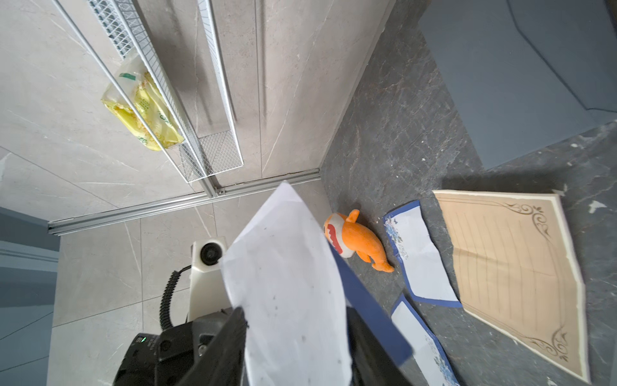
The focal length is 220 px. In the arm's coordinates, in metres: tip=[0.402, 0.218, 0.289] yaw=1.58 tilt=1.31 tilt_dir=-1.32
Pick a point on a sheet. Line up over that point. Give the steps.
Sheet: pixel (427, 282)
Spot straight below the gripper: right of the image
Offset right in the image: about -0.096 m
Offset up in the image: about -0.268 m
Image right, in the arm's axes = (cos(yaw), sin(yaw)) = (cos(1.58), sin(1.58)) = (-0.009, 1.000)
Image up, in the arm's axes = (-sin(yaw), cos(yaw)) = (-1.000, -0.009)
Move = offset right * image right + offset up * image up = -0.096 * (-0.009, 1.000) + (-0.268) * (-1.000, -0.009) = (0.269, -0.094) m
Target = tip + move = (0.402, 0.218) + (0.269, -0.094) = (0.671, 0.124) m
Distance to move = sqrt(0.269^2 + (-0.094)^2) = 0.285 m
Lined up before the move (within 0.02 m)? 0.285 >= 0.02, so no
